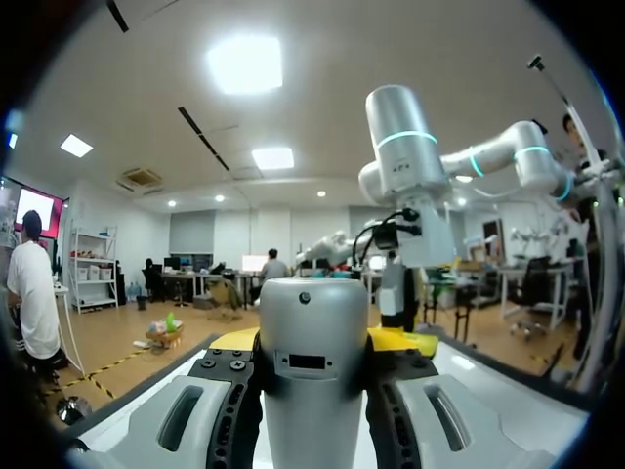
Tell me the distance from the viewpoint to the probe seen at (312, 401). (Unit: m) The probe seen at (312, 401) sits about 0.066 m away.
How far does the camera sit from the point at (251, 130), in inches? I'd say 90.3 in.
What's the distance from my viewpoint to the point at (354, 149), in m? It's 2.886 m away.
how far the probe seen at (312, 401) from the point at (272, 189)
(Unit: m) It's about 4.333 m.
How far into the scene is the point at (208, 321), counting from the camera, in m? Looks like 2.904 m.
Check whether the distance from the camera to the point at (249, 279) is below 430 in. yes
